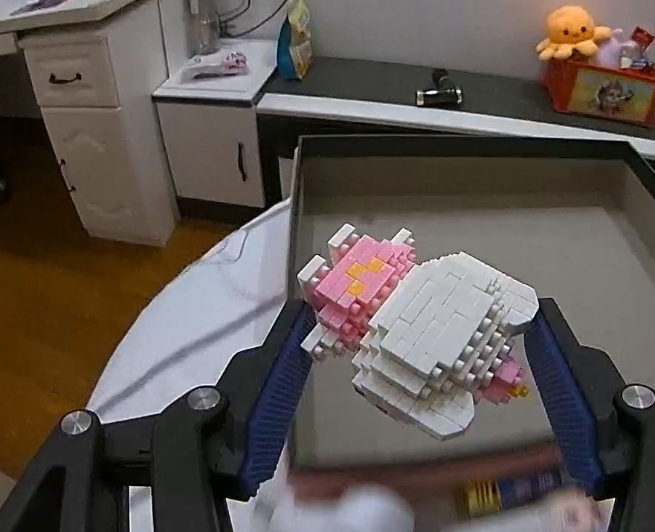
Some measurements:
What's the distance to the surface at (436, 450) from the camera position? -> 218 millimeters
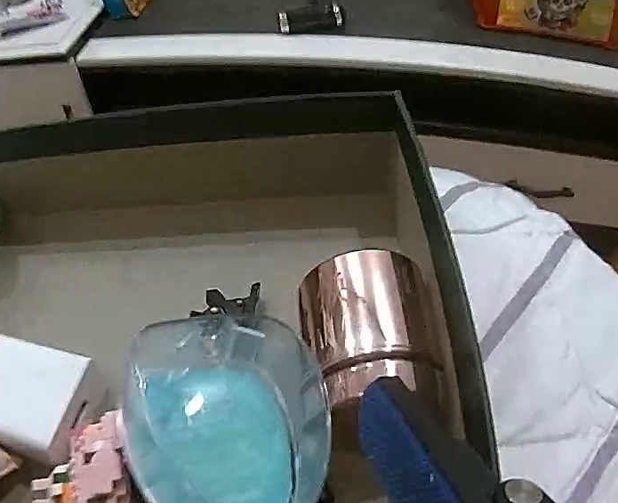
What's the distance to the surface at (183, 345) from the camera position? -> 146 millimeters
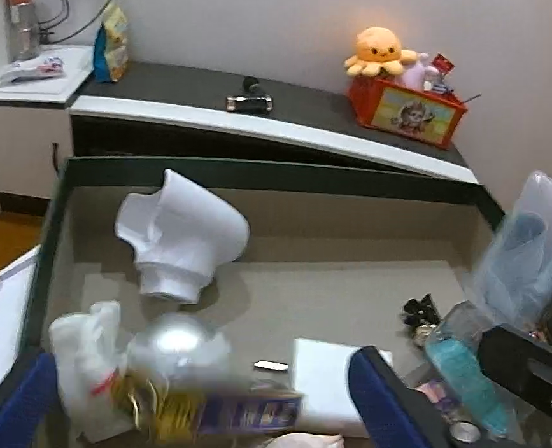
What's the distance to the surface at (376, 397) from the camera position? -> 92 millimeters
